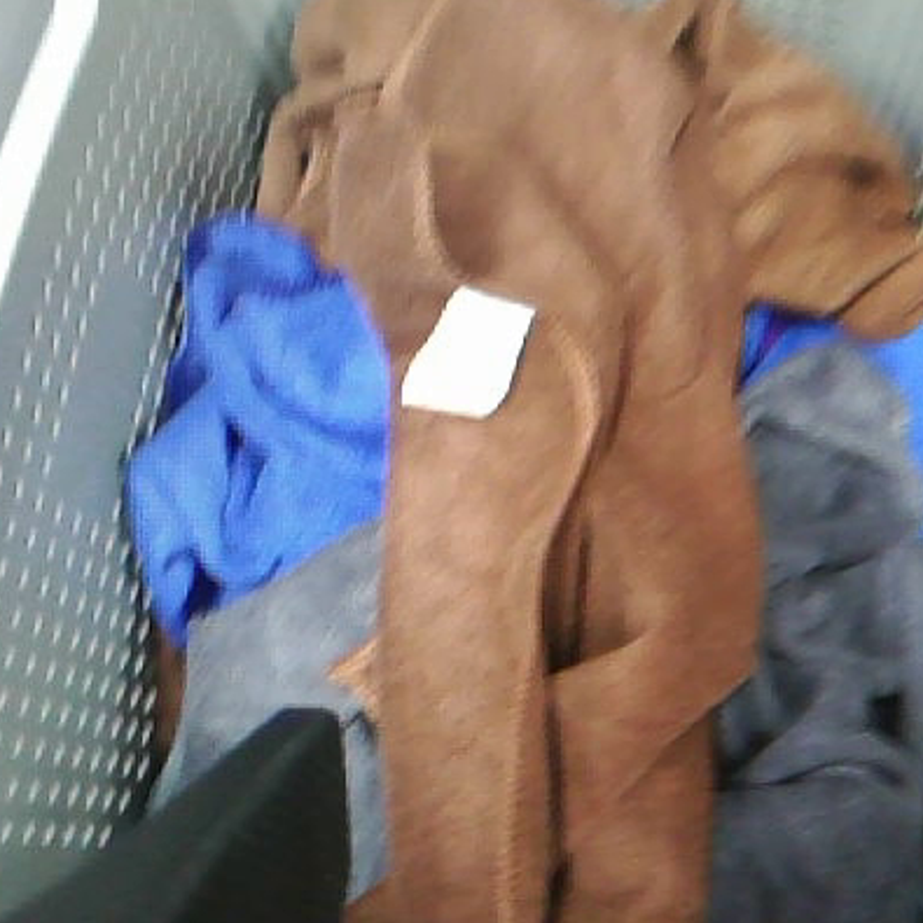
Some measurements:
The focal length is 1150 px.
<question>From the gripper's fingertips, is the blue cloth at (267, 463) farther than 0.3 m away in a straight line? Yes or no?</question>
<answer>No.</answer>
<question>To close up the space between the gripper and the grey basket at (80, 113), which way should the gripper move sideways?</question>
<answer>left</answer>
<question>Down or up — which way should the gripper shift in the frame to retreat from the grey basket at (80, 113)?</question>
<answer>down</answer>
